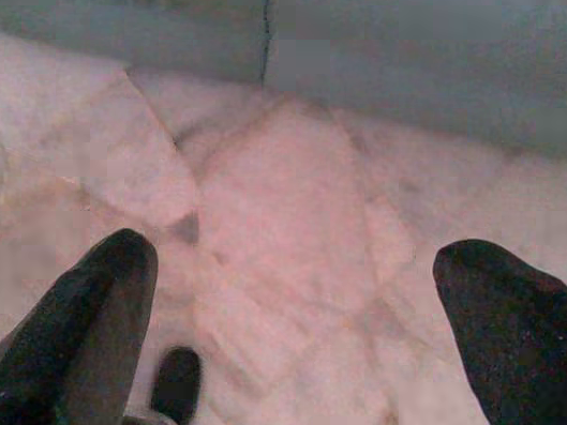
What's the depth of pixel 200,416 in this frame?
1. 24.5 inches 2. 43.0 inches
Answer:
1
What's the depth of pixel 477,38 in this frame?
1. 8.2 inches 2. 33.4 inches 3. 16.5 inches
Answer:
3
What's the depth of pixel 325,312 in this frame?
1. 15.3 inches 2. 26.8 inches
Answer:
2
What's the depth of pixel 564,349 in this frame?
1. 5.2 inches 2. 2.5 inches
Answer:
2
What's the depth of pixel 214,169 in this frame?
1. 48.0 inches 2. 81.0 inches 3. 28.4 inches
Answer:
3
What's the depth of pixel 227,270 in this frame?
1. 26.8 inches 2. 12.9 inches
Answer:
1
